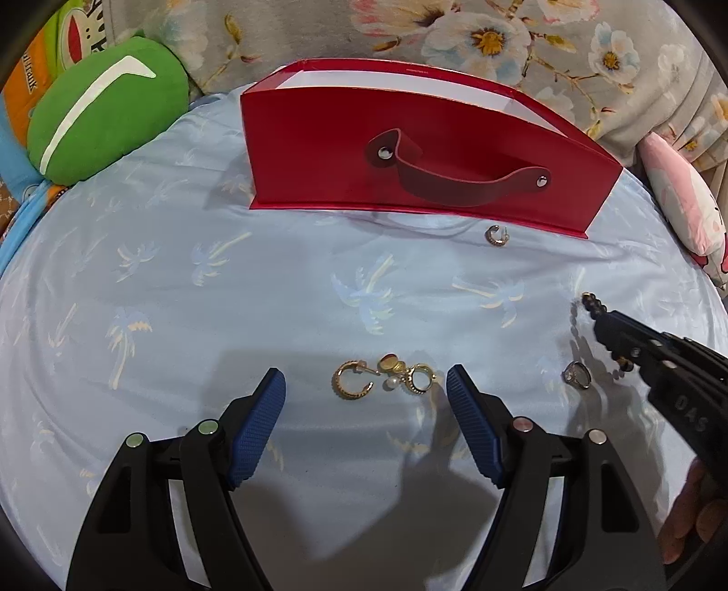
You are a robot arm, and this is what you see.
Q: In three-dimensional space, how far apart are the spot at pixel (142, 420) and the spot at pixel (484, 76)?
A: 0.686 m.
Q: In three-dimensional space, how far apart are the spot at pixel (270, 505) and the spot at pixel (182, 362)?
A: 0.084 m.
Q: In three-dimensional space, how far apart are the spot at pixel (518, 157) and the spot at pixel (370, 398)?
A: 0.191 m.
